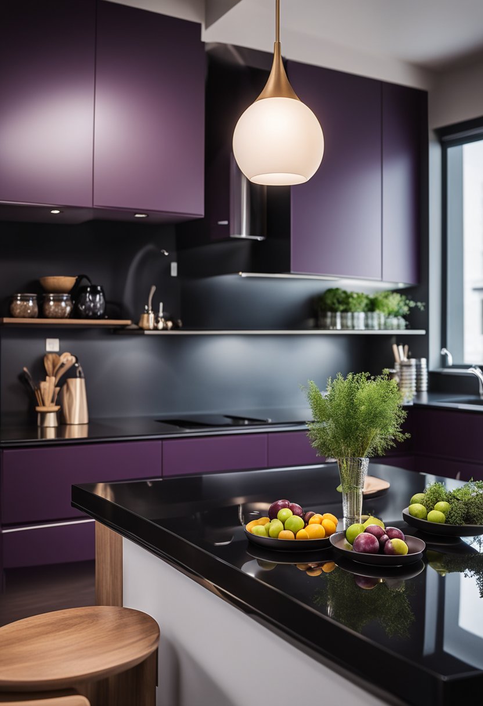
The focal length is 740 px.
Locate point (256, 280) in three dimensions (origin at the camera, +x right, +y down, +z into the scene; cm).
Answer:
(9, -45, 455)

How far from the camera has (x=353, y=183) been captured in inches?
176

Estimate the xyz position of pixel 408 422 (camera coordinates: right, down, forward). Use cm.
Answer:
(97, 41, 427)

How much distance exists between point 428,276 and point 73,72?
262 cm

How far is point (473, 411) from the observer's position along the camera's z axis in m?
3.93

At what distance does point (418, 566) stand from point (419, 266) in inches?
145

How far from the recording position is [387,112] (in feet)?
15.2

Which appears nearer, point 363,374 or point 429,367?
point 363,374

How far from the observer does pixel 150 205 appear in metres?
3.63

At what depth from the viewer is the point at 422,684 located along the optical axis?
973 millimetres

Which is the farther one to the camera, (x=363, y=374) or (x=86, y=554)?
(x=86, y=554)

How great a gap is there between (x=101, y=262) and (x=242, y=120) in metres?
2.17

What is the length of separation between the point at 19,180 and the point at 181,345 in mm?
1389

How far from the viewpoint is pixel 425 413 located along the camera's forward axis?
421 cm

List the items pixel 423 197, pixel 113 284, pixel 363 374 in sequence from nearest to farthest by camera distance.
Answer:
pixel 363 374, pixel 113 284, pixel 423 197

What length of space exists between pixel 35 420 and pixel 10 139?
1.40 meters

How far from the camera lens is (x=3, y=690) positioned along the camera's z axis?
4.67 feet

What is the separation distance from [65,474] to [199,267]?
156cm

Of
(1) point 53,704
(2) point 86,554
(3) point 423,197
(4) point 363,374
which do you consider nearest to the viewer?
(1) point 53,704

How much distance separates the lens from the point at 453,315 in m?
4.94

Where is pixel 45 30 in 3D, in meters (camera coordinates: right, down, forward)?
(-0.89, -1.46, 3.34)

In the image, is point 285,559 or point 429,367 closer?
point 285,559

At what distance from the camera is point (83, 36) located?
11.3ft
